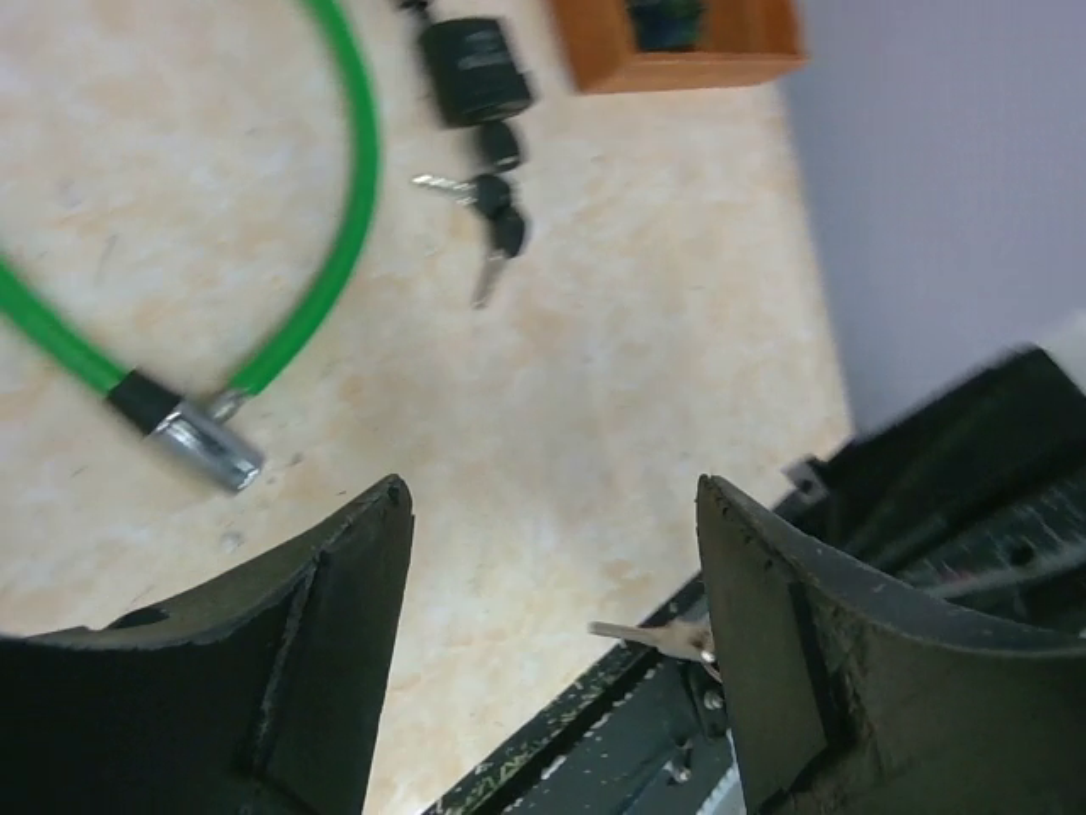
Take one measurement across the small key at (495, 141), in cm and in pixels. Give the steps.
Real size: about 2.6 cm
Edges: (488, 123), (508, 170)
Size in the image = sqrt((508 - 488)^2 + (170 - 123)^2) = 51 px
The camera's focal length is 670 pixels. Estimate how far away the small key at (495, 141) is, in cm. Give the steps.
Depth = focal length * real size / size in the image = 670 * 2.6 / 51 = 34.2 cm
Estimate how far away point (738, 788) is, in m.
0.489
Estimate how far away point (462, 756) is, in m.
0.341
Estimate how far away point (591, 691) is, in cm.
40.7
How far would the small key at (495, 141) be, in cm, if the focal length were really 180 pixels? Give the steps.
Depth = focal length * real size / size in the image = 180 * 2.6 / 51 = 9.2 cm
